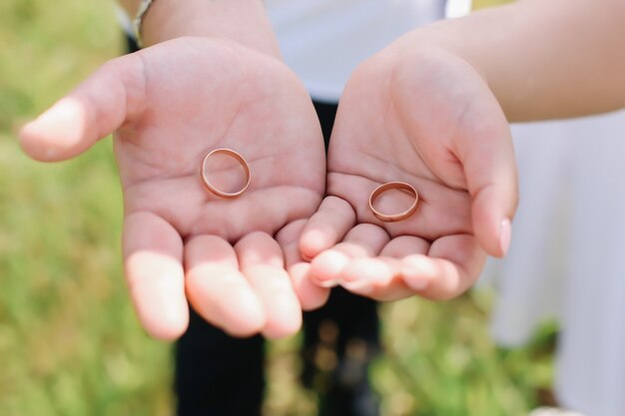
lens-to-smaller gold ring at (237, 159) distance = 51.0 centimetres
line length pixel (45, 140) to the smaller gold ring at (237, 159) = 10.0 centimetres
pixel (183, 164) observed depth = 49.5 centimetres
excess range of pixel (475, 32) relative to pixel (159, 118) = 7.6 centimetres
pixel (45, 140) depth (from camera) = 43.2 centimetres
